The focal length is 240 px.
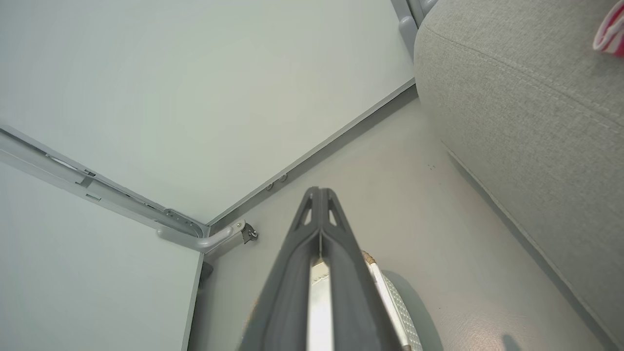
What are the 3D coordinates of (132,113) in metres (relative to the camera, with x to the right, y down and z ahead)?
(-0.478, -0.163, 0.629)

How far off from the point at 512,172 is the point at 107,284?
84.3 cm

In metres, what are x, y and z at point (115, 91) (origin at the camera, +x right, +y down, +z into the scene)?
(-0.491, -0.207, 0.583)

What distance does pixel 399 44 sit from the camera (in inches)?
24.07

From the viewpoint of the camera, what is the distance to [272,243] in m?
0.778

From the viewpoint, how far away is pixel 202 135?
0.703 meters

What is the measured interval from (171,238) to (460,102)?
0.860 metres

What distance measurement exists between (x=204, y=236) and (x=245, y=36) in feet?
2.393

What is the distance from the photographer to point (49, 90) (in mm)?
548

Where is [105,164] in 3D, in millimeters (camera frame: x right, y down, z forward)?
(-630, -33, 715)

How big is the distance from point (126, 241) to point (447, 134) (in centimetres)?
84.2

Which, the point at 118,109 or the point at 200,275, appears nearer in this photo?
the point at 118,109

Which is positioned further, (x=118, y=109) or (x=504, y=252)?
(x=118, y=109)

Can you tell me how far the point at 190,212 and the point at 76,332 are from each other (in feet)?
1.524

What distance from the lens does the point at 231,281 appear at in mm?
804

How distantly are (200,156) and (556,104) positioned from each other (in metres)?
0.786

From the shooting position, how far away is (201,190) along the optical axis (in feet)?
2.755

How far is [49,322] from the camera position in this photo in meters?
0.460

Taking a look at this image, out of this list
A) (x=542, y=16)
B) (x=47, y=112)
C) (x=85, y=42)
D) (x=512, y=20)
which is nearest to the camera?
(x=542, y=16)

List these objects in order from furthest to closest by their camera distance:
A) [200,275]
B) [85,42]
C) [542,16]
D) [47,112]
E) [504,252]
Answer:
[200,275] > [47,112] > [85,42] > [504,252] > [542,16]

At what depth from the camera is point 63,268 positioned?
1.726 ft

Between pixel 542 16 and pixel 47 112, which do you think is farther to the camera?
pixel 47 112

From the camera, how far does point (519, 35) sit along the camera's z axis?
20.8cm
